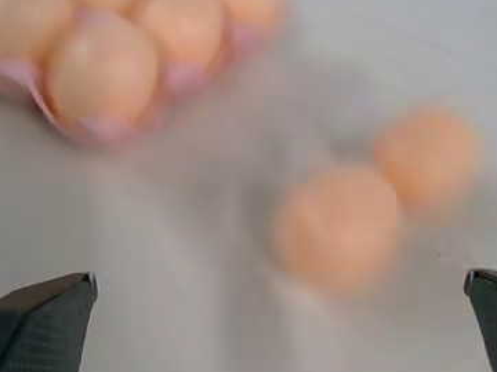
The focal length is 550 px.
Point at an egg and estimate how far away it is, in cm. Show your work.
Position in the image: (336, 232)
Edge pixels: (336, 166), (336, 292)
Apparent size = 292 − 166 = 126 px
Real size ≈ 4.5 cm
Depth = focal length × real size ÷ apparent size = 550 × 4.5 ÷ 126 = 19.6 cm
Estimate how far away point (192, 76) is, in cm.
23.2
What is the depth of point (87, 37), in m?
0.219
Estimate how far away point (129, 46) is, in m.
0.216
